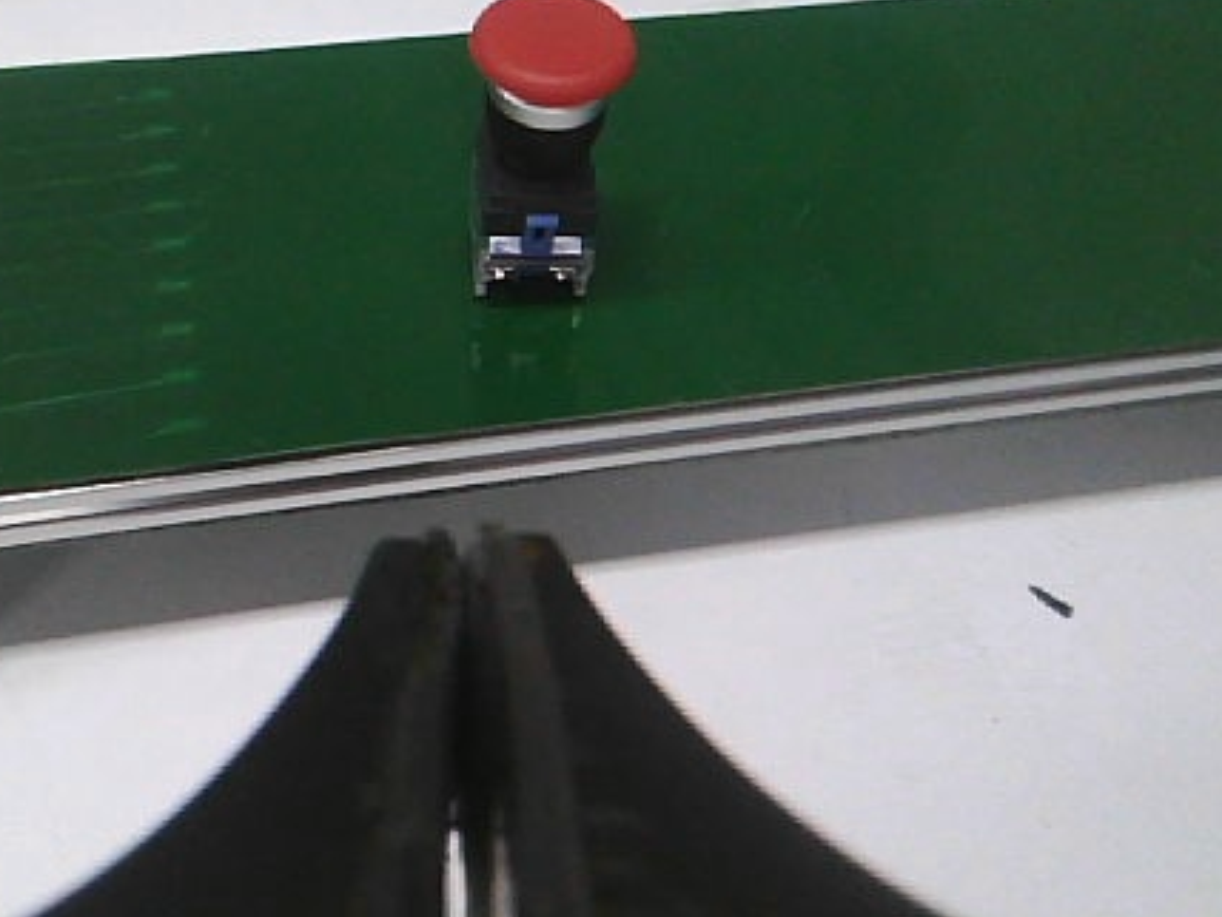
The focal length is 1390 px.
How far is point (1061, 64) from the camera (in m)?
0.44
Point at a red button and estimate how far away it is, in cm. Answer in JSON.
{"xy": [556, 46], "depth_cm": 30.6}
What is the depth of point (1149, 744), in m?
0.37
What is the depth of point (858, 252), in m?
0.38
